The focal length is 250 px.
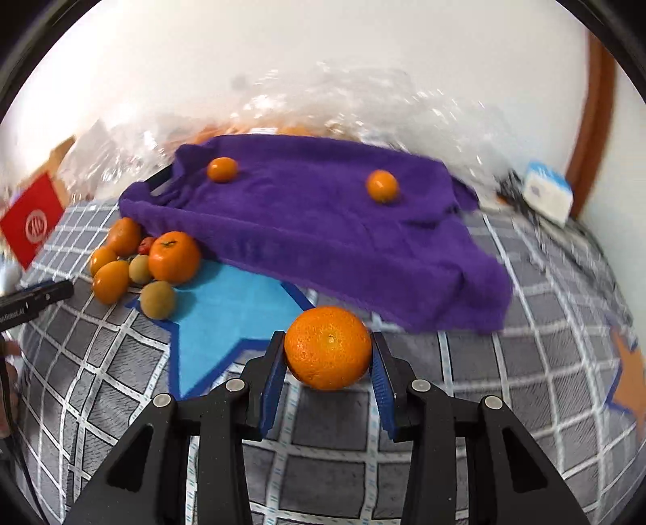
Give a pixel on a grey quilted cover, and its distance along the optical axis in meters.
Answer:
[323,465], 0.092 meters

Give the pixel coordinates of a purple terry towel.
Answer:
(323, 234)

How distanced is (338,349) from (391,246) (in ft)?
0.382

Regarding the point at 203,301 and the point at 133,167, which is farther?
the point at 133,167

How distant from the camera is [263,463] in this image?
3.56 inches

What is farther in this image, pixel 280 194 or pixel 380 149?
pixel 380 149

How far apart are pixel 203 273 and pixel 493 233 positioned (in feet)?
0.899

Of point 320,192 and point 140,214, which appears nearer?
point 140,214

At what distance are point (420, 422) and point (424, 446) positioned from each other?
1.2 centimetres

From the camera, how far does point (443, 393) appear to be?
2.73 inches

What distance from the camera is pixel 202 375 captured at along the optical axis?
0.399ft

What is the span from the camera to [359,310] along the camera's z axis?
156mm

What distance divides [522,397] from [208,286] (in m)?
0.228

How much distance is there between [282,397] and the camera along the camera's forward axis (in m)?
0.118

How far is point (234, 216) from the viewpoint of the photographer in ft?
0.711

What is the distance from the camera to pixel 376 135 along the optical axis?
0.302 metres

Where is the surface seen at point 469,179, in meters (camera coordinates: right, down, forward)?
(0.207, -0.139, 0.304)

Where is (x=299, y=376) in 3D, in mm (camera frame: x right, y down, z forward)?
(-12, 42, 98)

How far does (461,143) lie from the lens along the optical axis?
1.028 feet
